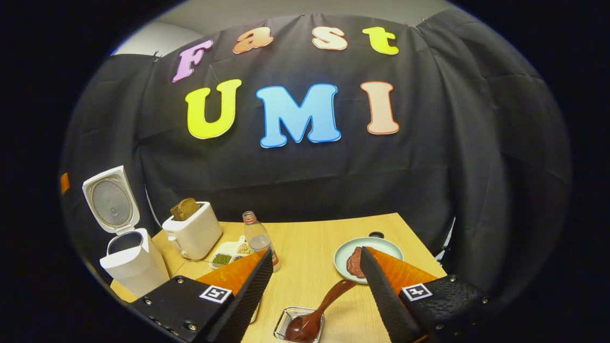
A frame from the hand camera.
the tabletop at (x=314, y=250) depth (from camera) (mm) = 508
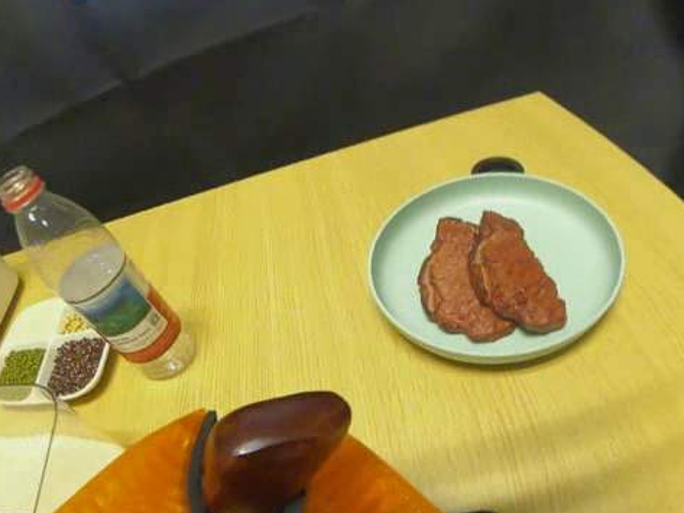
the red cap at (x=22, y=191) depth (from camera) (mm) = 242
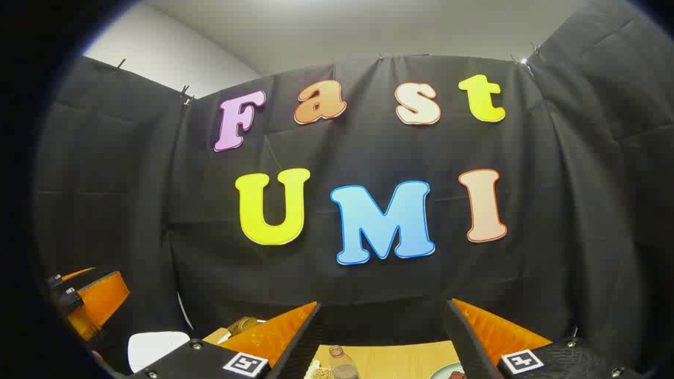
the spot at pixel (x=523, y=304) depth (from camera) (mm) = 622
